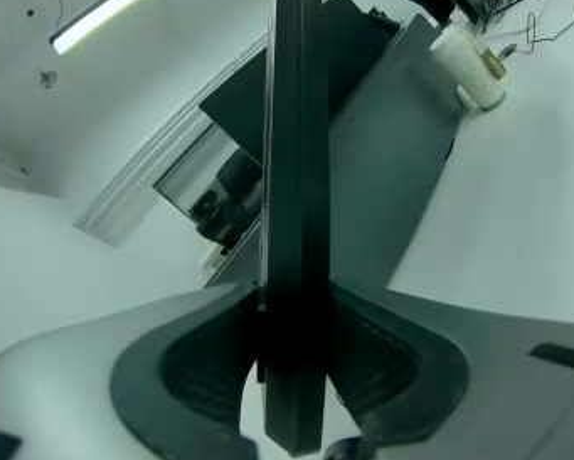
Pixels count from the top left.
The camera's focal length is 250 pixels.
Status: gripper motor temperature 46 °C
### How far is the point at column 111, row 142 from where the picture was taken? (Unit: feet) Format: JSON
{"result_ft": 8.4}

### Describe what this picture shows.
A tilted indoor view from a gripper-mounted camera shows two dark gripper fingers around a long, dark, upright bar, with a grey panel, a pale surface and a white cylindrical container behind it.

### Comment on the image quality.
The image is a bit soft and has a cool, greenish tint.

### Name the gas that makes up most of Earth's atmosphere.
Nitrogen

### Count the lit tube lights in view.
One

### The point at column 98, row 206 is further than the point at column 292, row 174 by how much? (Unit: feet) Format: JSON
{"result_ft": 7.9}

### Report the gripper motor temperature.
46 °C

